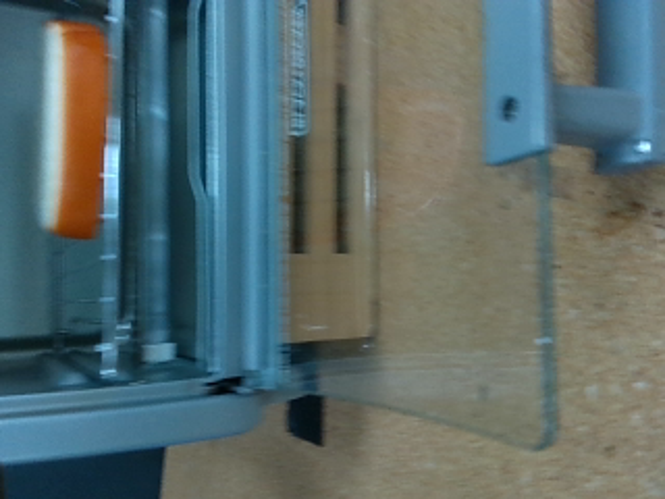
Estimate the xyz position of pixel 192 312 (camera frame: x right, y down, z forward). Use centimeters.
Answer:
(-9.0, 3.8, 37.7)

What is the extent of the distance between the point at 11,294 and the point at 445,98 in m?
0.34

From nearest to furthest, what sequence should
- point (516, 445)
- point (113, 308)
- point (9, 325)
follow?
point (516, 445) < point (113, 308) < point (9, 325)

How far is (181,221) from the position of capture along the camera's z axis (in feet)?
1.28

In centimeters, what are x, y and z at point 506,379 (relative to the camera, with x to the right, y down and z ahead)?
(6.4, 5.1, 25.0)

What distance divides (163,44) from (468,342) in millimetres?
278

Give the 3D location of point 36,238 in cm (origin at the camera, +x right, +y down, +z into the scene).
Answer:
(-22.3, -0.7, 46.5)

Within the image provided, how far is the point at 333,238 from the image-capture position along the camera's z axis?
323 millimetres

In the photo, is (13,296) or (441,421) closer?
(441,421)

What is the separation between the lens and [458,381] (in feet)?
0.90

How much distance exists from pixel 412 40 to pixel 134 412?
0.704 ft

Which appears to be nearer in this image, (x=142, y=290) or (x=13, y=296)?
(x=142, y=290)

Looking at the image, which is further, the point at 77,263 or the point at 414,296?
the point at 77,263

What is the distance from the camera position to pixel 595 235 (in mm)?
217

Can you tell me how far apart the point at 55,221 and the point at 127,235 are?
11.3 cm

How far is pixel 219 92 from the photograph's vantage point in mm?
307

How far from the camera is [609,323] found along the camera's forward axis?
21.0 centimetres

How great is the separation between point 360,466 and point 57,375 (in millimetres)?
165

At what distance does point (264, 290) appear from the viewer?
293mm

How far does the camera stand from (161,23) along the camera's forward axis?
1.346ft

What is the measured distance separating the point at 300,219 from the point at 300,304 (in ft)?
0.14

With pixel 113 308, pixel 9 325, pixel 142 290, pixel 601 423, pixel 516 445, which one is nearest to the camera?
pixel 601 423

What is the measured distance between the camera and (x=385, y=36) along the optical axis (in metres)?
0.33
